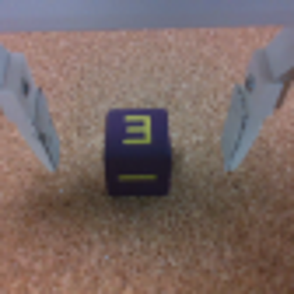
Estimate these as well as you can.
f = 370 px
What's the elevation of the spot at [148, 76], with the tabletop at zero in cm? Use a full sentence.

The spot at [148, 76] is 0.0 centimetres above the tabletop.

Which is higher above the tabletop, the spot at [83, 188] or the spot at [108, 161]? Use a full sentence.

Of the spot at [83, 188] and the spot at [108, 161], the spot at [108, 161] is higher.

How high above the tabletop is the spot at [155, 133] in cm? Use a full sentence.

Measured up from the tabletop, the spot at [155, 133] is at 3.5 centimetres.

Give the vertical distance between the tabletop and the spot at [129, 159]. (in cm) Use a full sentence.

Measured up from the tabletop, the spot at [129, 159] is at 3.2 centimetres.

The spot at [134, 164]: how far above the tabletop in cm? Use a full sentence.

Measured up from the tabletop, the spot at [134, 164] is at 2.8 centimetres.

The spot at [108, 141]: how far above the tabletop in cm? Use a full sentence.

The spot at [108, 141] is 3.5 centimetres above the tabletop.

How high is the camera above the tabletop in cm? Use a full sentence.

The camera is 16.9 centimetres above the tabletop.

